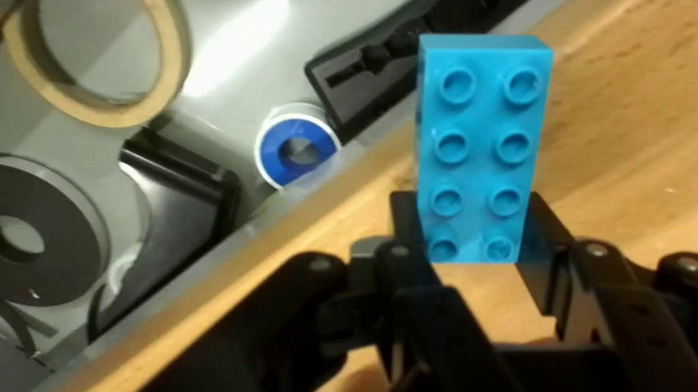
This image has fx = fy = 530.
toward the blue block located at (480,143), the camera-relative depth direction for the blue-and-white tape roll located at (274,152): closer
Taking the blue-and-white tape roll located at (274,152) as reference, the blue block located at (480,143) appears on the right side in the photo.
